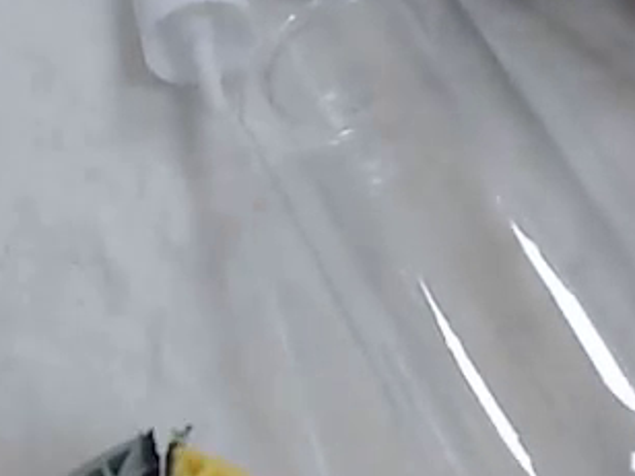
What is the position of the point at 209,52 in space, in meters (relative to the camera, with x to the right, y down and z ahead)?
(-0.023, -0.039, 0.197)

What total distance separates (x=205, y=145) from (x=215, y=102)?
0.033 ft

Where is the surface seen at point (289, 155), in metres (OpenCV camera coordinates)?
(-0.006, -0.016, 0.186)

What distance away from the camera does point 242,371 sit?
17.0cm

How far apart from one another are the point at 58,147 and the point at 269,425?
80 millimetres

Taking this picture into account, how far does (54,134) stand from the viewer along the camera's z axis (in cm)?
20.1

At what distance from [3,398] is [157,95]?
7.2cm

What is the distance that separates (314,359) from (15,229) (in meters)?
0.073

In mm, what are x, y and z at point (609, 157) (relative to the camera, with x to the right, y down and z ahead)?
(50, -14, 171)

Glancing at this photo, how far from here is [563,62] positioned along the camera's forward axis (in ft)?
0.592

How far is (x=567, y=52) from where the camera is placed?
0.182 meters

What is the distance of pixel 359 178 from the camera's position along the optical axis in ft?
0.592

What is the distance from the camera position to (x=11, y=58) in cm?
21.3

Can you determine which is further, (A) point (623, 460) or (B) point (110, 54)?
(B) point (110, 54)

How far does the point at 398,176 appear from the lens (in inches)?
7.03

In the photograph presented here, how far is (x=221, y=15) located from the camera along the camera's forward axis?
19.5 centimetres

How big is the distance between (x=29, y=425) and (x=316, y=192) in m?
0.072

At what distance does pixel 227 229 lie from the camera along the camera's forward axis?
0.182 metres

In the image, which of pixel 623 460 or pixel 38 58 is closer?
pixel 623 460

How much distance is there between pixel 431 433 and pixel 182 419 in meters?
0.045
